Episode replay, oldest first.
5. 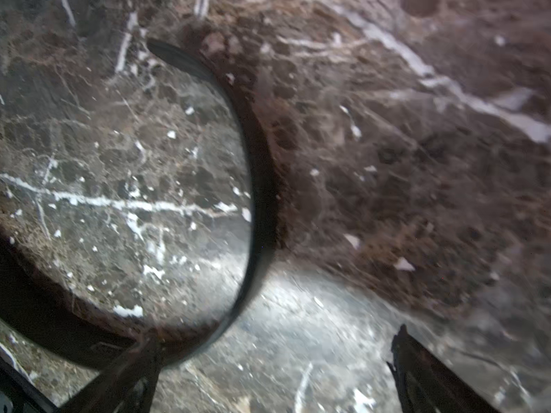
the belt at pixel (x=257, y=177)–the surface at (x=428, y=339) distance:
12 cm
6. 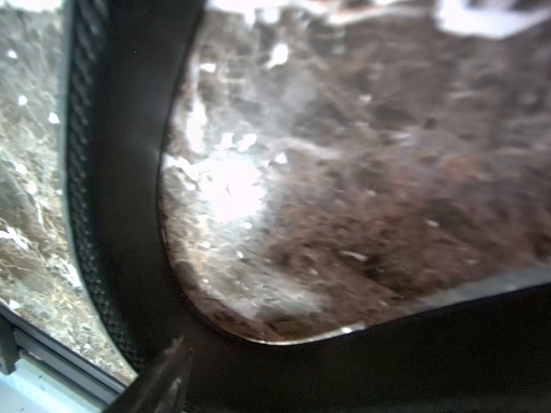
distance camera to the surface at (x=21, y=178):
12 cm
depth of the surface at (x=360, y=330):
9 cm
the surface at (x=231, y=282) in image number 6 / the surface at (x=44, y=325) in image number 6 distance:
18 cm
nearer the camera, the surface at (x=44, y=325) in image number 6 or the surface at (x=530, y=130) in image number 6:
the surface at (x=530, y=130) in image number 6
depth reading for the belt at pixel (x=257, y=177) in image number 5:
13 cm
